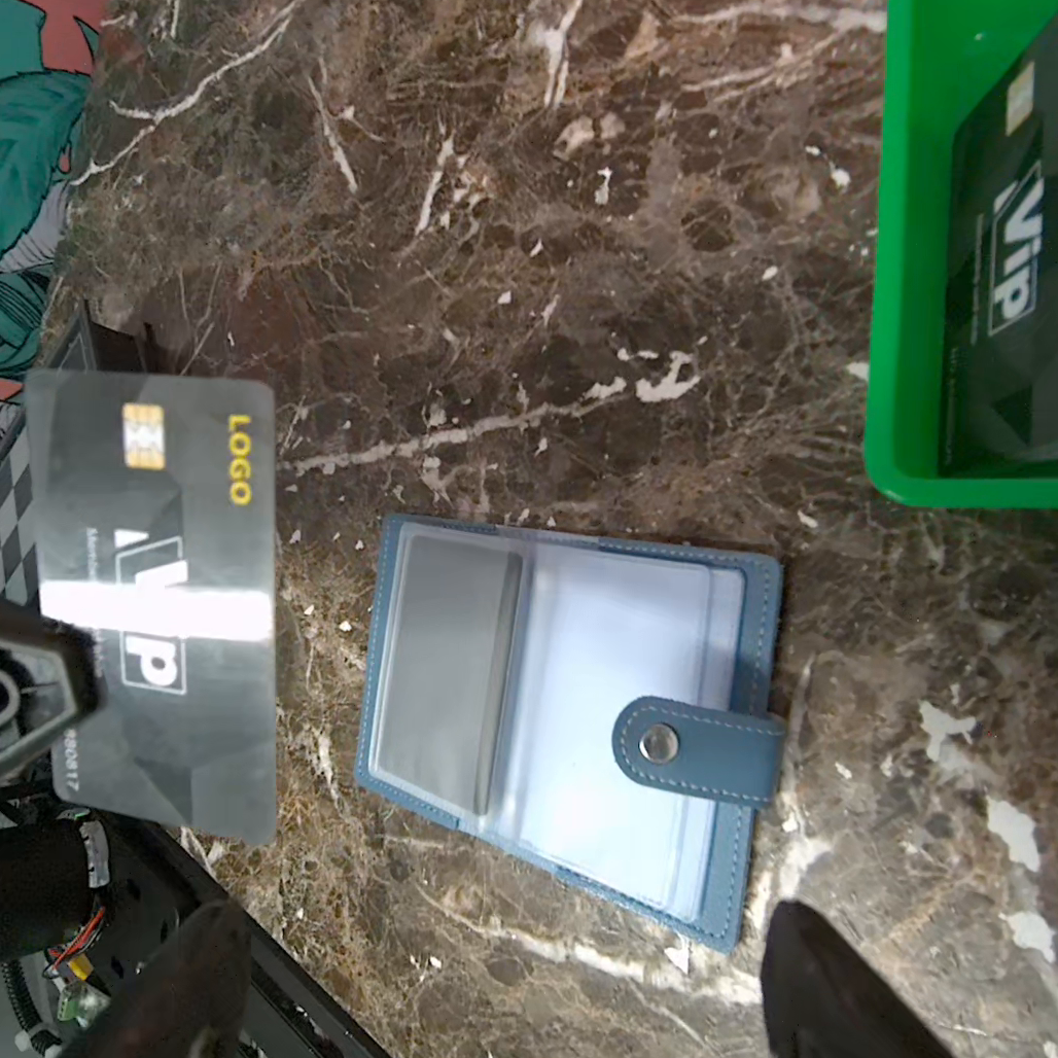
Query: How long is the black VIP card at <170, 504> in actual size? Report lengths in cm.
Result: 8.4 centimetres end to end.
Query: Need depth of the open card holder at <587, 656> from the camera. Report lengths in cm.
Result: 21.8 centimetres from the camera.
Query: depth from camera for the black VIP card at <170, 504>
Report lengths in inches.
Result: About 5.1 inches from the camera.
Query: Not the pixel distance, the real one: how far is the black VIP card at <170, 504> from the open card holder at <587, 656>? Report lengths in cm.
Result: roughly 13.2 centimetres
